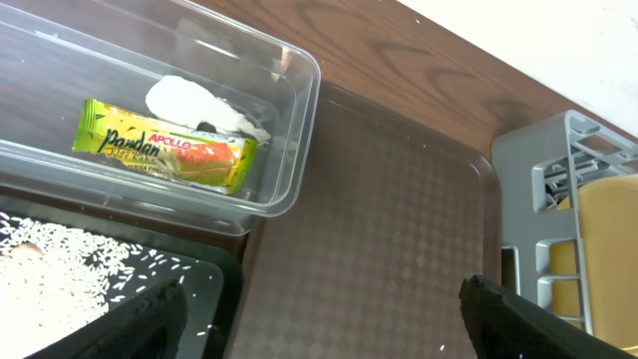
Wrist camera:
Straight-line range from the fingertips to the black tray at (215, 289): 206mm.
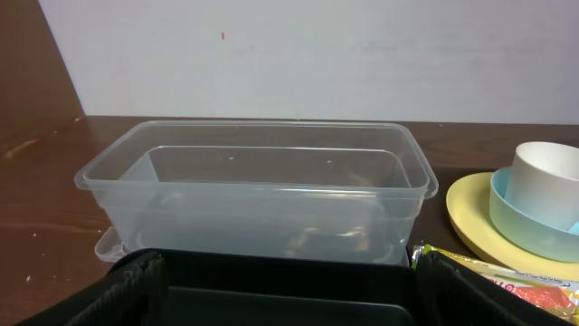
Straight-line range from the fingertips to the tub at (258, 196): 149mm.
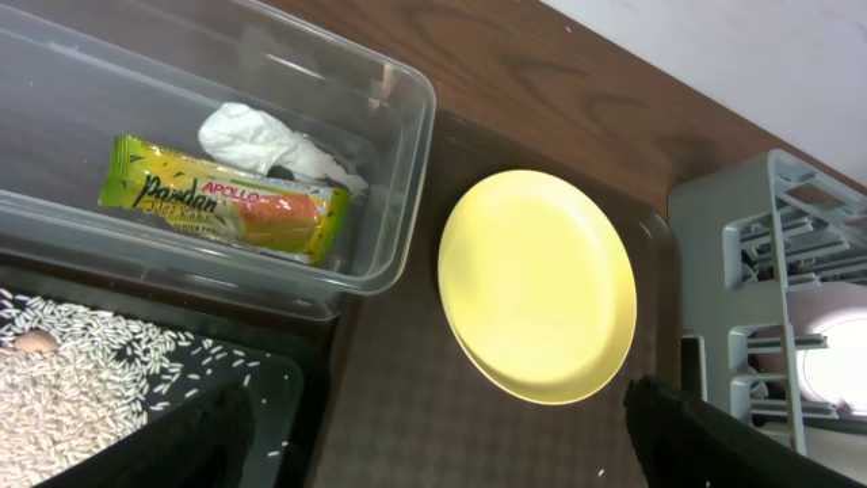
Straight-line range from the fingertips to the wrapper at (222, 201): 226mm.
